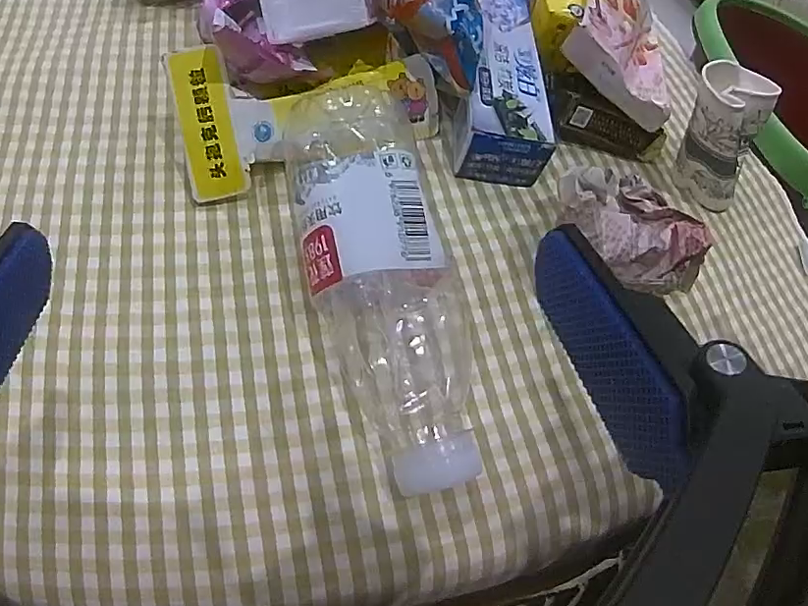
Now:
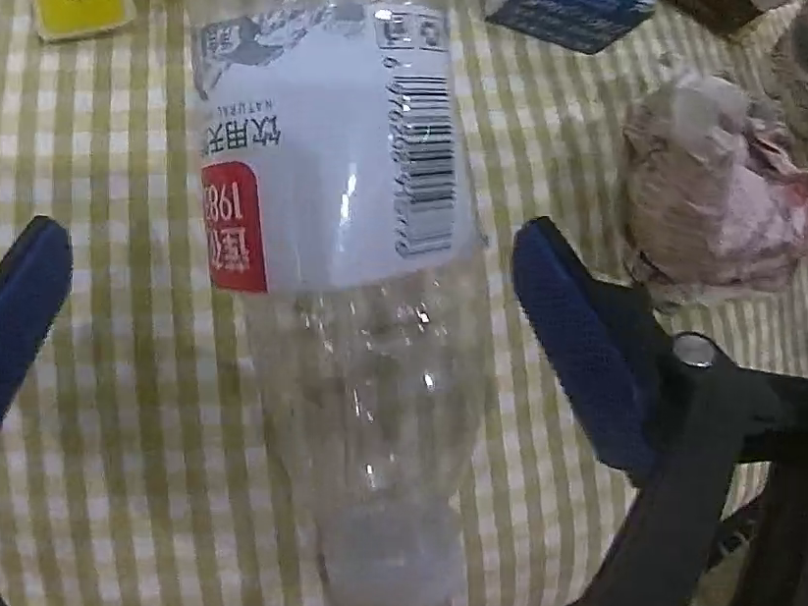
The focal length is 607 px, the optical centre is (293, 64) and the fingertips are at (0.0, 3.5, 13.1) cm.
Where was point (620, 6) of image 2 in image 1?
[532, 148]
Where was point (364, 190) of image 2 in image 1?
[384, 232]
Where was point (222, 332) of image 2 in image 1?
[315, 347]
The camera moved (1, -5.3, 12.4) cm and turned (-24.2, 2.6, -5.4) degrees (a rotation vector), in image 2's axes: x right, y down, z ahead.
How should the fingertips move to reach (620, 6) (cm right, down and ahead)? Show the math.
In image 1: (532, 148)
Lens distortion: too large to triangulate
Estimated depth ≈ 16.8 cm
Right of the camera ≈ 10.1 cm
Down from the camera ≈ -1.8 cm
Offset = (right, down, depth) - fingertips = (10.1, -1.8, 16.8) - (0.0, 3.5, 13.1) = (10.1, -5.3, 3.7) cm
Between the fingers? no
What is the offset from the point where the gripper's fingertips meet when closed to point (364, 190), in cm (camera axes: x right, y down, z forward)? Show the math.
In image 1: (384, 232)
Lens distortion: small
With the camera's turn undone = (384, 232) rotated by (24.2, -2.6, 5.4) degrees = (350, -23)
Disparity in y = -23 - 190 = -213 px
Pixels from centre = -23 - 64 = -87 px
Depth = (focal length · move down - pixels from centre · move ahead) / disparity = (607 · (-5.3) - (-87) · 12.4) / (-213) = (-3217.1 - (-1078.8)) / (-213) = -2138.3 / (-213) = 10.0 cm
Right of the camera = (x - centre x) · depth / focal length = (364 - 293) · 10.0 / 607 = 1.2 cm
Down from the camera = (y - centre y) · depth / focal length = (190 - 64) · 10.0 / 607 = 2.1 cm
Offset = (right, down, depth) - fingertips = (1.2, 2.1, 10.0) - (0.0, 3.5, 13.1) = (1.2, -1.4, -3.1) cm
Between the fingers? no
